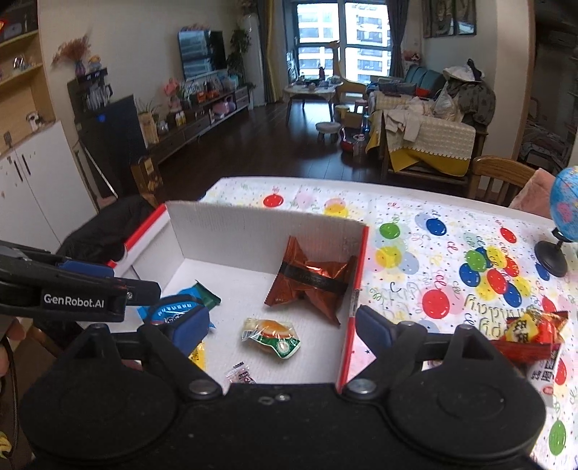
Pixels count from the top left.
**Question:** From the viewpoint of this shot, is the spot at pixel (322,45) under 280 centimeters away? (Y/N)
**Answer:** N.

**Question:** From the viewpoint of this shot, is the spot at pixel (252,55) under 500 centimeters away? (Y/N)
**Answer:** Y.

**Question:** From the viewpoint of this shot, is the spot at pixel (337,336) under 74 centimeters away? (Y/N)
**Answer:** Y.

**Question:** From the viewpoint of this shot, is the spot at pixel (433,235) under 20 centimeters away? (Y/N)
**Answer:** N.

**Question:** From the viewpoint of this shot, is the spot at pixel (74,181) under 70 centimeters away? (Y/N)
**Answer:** N.

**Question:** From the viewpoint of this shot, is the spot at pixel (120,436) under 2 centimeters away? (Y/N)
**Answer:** N.

